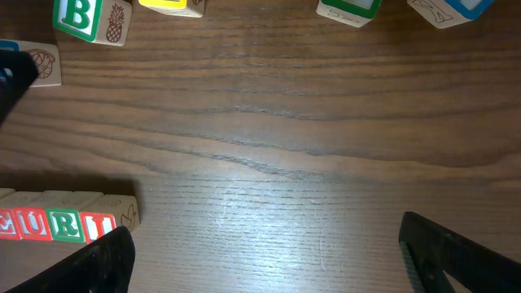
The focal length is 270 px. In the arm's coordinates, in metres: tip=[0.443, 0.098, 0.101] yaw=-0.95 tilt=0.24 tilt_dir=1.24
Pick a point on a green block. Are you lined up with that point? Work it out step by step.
Green block: at (62, 218)
Where the gripper would land: (279, 158)
Gap right in the picture ≈ -0.169 m
Gap up in the picture ≈ -0.049 m
Picture right, in the arm's axes = (cos(yaw), sin(yaw)) = (cos(-0.95), sin(-0.95)) = (0.582, -0.813)
Picture up, in the arm's axes = (-sin(yaw), cos(yaw)) = (0.813, 0.582)
Move = gap right · picture right + gap up · picture up = -0.169 · (0.582, -0.813) + (-0.049) · (0.813, 0.582) = (-0.138, 0.109) m
Goal = tip + move = (0.443, 0.098) + (-0.138, 0.109) = (0.305, 0.207) m
Length of the move = √((-0.138)² + 0.109²) = 0.176 m
Lined up (within 0.02 m)? 0.176 ≥ 0.02, so no
